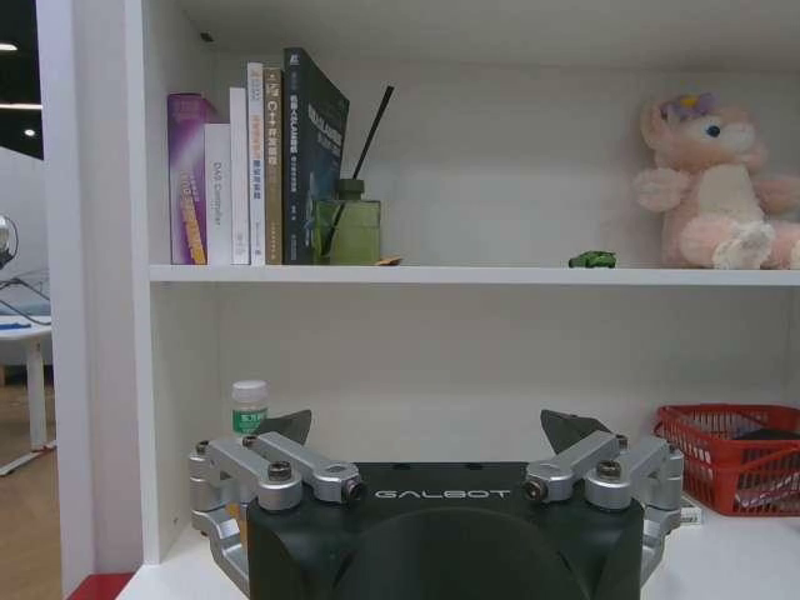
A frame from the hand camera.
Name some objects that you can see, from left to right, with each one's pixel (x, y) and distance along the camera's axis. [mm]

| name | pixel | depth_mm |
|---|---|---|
| purple box | [188, 114] | 579 |
| white book | [218, 146] | 583 |
| white book | [240, 194] | 585 |
| white pill bottle | [249, 398] | 580 |
| white book | [255, 70] | 529 |
| brown book | [273, 76] | 561 |
| black book | [315, 111] | 630 |
| green glass bottle | [346, 228] | 662 |
| green toy car | [589, 259] | 648 |
| pink plush toy | [708, 155] | 704 |
| red plastic basket | [734, 476] | 668 |

